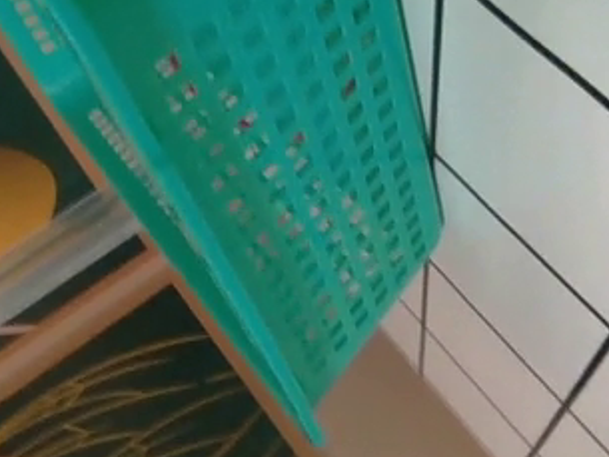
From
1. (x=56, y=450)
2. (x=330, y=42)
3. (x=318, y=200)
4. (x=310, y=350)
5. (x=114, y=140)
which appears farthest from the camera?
(x=56, y=450)

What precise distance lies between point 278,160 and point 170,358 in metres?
0.503

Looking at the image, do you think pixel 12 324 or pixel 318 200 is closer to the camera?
pixel 318 200

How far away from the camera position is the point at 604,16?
18.8 centimetres

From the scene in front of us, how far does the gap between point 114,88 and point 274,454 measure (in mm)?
532

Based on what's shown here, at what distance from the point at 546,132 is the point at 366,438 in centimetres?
45.9

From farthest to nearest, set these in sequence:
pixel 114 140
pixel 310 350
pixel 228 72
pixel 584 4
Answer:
pixel 114 140 → pixel 310 350 → pixel 228 72 → pixel 584 4

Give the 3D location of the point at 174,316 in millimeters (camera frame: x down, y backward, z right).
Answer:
(82, -732, -121)

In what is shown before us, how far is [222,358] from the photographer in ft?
2.323

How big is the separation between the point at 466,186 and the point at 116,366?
19.20 inches

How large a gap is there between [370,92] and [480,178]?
0.059 meters

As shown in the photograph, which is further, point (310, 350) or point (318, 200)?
point (310, 350)

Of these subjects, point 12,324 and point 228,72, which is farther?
point 12,324

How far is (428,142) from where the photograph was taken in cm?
31.9

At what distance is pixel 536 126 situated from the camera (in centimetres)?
24.3

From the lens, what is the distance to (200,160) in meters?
0.211

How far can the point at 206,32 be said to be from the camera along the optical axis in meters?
0.202

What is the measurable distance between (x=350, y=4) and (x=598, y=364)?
0.559 feet

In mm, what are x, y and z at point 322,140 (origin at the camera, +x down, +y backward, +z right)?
(-28, -258, 6)

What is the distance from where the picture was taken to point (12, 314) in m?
0.749

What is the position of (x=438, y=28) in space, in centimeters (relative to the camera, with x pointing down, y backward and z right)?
(-6.4, -25.7, 4.3)

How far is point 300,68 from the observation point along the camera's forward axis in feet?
0.781

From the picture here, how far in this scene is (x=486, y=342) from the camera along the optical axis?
412mm
